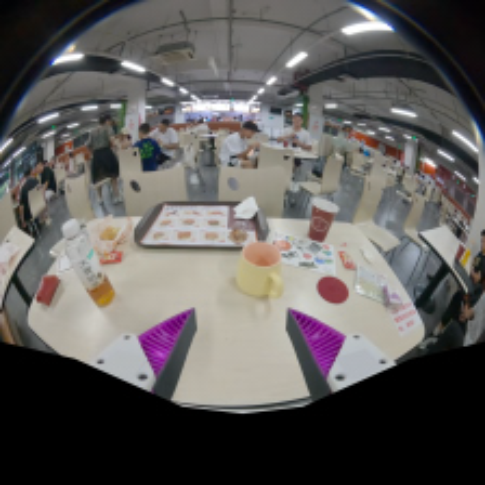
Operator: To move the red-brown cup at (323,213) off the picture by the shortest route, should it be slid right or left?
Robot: right
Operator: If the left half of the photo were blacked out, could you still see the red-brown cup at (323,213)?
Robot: yes
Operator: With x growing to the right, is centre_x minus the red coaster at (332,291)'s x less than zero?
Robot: yes
